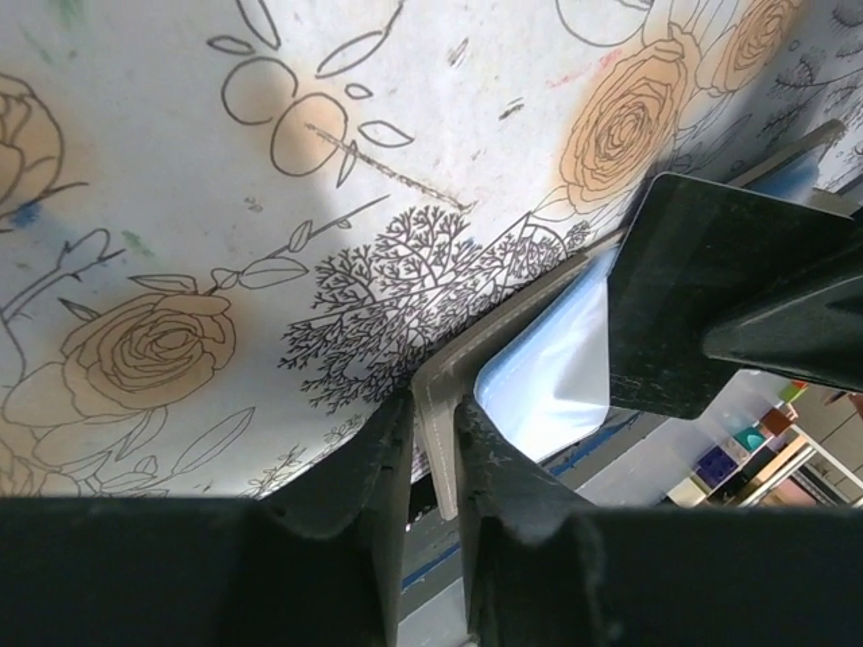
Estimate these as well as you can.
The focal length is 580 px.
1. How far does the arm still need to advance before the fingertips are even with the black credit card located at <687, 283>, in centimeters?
3.5cm
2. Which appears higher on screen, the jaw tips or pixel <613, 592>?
the jaw tips
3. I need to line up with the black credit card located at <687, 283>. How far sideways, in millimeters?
74mm to the right
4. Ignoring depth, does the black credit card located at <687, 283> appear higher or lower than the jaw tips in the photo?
higher
